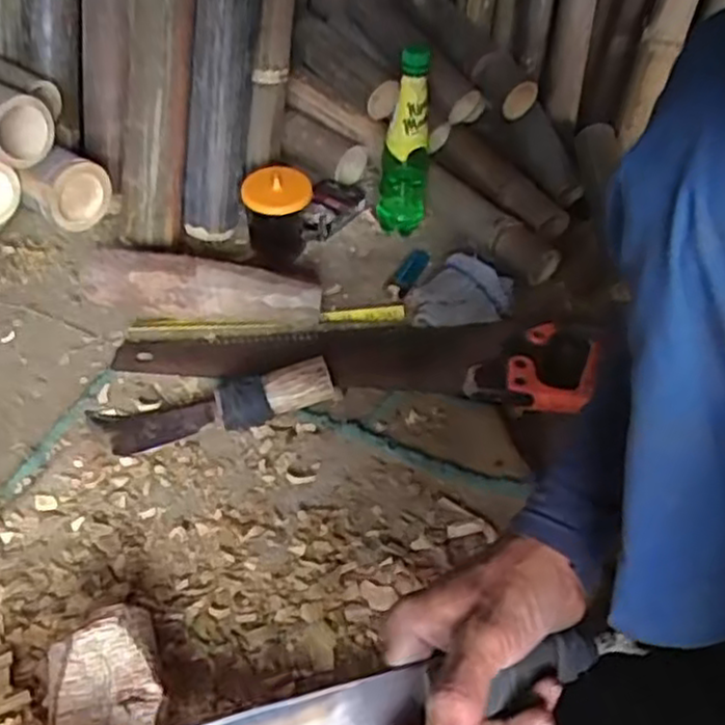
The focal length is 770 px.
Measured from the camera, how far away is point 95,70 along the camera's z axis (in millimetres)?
851

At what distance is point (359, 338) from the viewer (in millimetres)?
819

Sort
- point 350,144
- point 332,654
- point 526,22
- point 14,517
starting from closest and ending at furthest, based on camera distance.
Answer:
point 332,654
point 14,517
point 350,144
point 526,22

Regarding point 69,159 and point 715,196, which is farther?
point 69,159

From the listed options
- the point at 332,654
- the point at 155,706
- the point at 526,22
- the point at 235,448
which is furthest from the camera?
the point at 526,22

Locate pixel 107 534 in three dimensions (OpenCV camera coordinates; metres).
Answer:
(-0.217, 0.146, 0.656)

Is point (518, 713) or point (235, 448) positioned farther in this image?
point (235, 448)

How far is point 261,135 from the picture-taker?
0.924 m

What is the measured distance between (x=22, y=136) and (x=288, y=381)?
1.146 feet

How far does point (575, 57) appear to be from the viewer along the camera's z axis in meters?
1.040

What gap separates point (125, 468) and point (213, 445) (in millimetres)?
82

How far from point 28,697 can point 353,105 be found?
74.0cm

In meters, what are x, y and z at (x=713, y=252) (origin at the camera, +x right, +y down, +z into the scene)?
(0.119, -0.037, 0.262)

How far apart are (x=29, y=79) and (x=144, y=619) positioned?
1.909 feet

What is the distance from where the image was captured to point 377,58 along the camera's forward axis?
3.325ft

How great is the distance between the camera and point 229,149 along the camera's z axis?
85.8 centimetres

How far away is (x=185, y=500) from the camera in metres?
0.681

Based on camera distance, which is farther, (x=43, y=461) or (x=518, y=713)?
(x=43, y=461)

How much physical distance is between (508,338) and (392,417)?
6.21 inches

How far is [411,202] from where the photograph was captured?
934mm

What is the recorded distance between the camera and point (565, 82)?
103.8cm

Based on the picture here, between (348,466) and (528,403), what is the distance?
18.8 centimetres

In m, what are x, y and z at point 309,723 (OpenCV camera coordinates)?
(-0.027, 0.184, 0.394)
